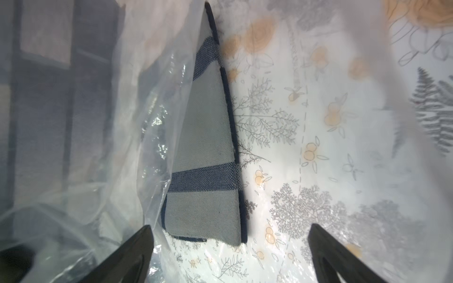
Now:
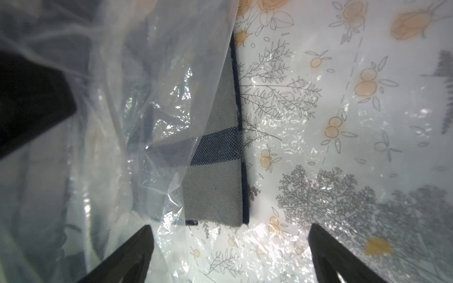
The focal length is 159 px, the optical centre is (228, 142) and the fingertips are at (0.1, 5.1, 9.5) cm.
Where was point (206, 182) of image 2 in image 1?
[212, 206]
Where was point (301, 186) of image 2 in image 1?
[288, 201]
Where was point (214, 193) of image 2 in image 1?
[218, 215]
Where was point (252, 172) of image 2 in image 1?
[249, 189]
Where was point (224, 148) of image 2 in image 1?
[224, 179]
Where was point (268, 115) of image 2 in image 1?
[259, 140]
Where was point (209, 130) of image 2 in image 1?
[211, 163]
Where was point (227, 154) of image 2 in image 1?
[226, 185]
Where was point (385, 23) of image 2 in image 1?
[343, 66]
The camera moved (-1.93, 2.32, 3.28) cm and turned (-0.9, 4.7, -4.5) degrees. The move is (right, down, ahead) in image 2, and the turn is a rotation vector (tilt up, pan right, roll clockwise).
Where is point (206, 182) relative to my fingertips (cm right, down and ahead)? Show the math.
Match in image 1: (212, 206)
Lens distortion: small, but non-square pixels can throw off triangulation
Depth ≈ 18.5 cm
Right of the camera ≈ -2.5 cm
Down from the camera ≈ 4.3 cm
Offset = (right, down, depth) − fingertips = (-2.5, 4.3, 18.5) − (0.1, 5.1, 9.5) = (-2.6, -0.8, 9.0) cm
Would the fingertips close on that exact spot? no
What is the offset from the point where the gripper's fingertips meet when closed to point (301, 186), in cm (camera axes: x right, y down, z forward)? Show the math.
Match in image 1: (288, 201)
Lens distortion: small
With the camera's turn undone = (288, 201) rotated by (0.9, -4.7, 4.5) degrees = (269, 201)
Shift in x = 269 − 301 = -32 px
Pixels from centre = 269 − 228 = 41 px
Depth = (focal length × move right − pixels from centre × move ahead) ÷ shift = (159 × (-1.93) − 41 × 3.28) ÷ (-32) = (-306.87 − 134.48) ÷ (-32) = -441.35 ÷ (-32) = 13.8 cm
Right of the camera ≈ 6.3 cm
Down from the camera ≈ 3.6 cm
Offset = (right, down, depth) − fingertips = (6.3, 3.6, 13.8) − (0.1, 5.1, 9.5) = (6.2, -1.5, 4.3) cm
Would the fingertips close on that exact spot? no
